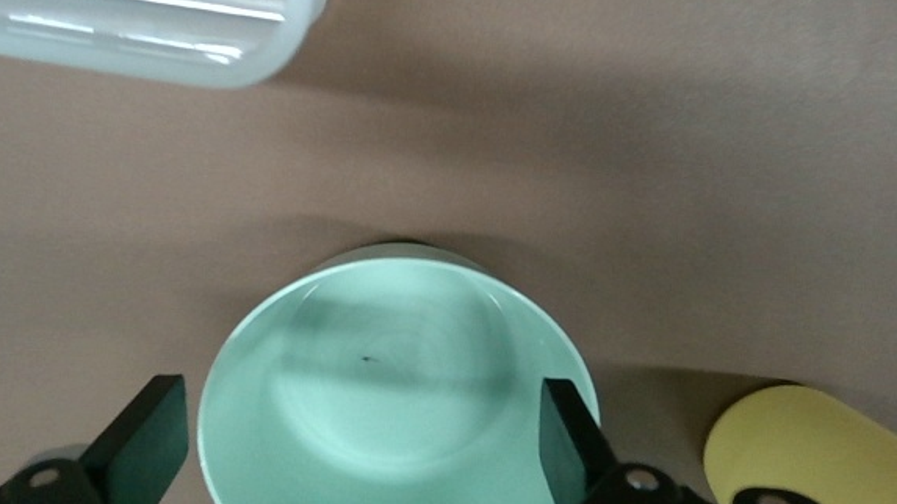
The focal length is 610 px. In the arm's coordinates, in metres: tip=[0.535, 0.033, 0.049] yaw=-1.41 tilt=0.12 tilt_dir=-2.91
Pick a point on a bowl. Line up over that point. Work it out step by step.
Bowl: pixel (370, 412)
Where the gripper would land: (370, 329)
Offset right in the image ≈ -0.001 m
Offset up in the image ≈ -0.033 m
Image right, in the arm's axes = (cos(yaw), sin(yaw)) = (cos(-1.41), sin(-1.41)) = (0.160, -0.987)
Image up, in the arm's axes = (-sin(yaw), cos(yaw)) = (0.987, 0.160)
Move = offset right · image right + offset up · image up = -0.001 · (0.160, -0.987) + (-0.033) · (0.987, 0.160) = (-0.033, -0.004) m
Target = tip + move = (0.535, 0.033) + (-0.033, -0.004) = (0.502, 0.029) m
Length of the move = √((-0.033)² + (-0.004)²) = 0.033 m
Lined up before moving (within 0.02 m)? 0.033 ≥ 0.02, so no
